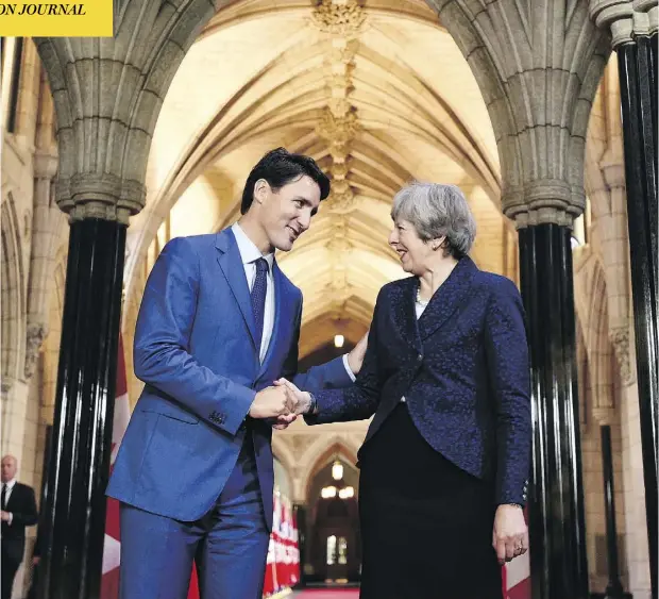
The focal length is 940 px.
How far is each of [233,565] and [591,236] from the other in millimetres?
12489

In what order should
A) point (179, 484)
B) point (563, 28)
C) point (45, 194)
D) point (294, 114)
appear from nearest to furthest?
point (179, 484) → point (563, 28) → point (45, 194) → point (294, 114)

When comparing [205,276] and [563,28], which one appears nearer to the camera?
[205,276]

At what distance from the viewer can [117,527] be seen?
6.33 m

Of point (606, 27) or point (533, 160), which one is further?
point (533, 160)

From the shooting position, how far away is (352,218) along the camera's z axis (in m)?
20.9

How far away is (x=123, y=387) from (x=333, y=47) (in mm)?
8271

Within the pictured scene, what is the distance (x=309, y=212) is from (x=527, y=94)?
550cm

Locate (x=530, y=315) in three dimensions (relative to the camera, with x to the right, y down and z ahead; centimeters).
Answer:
(157, 12, 729)

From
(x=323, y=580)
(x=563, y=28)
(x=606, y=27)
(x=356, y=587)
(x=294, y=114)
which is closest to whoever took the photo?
(x=606, y=27)

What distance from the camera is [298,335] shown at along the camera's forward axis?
2.55 meters

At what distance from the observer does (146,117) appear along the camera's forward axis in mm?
7660

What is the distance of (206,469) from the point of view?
216 cm

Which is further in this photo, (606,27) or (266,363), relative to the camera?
(606,27)

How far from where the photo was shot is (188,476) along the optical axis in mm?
2152

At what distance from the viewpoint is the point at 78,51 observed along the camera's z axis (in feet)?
24.6

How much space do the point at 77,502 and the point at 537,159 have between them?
4369 millimetres

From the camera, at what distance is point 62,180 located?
294 inches

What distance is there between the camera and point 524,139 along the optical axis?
748cm

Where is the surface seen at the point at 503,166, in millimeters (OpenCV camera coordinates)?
(1432, -1095, 7711)

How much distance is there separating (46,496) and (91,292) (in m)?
1.58

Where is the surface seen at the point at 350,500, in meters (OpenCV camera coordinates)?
(0.70, 6.79, 31.64)

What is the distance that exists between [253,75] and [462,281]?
12374mm
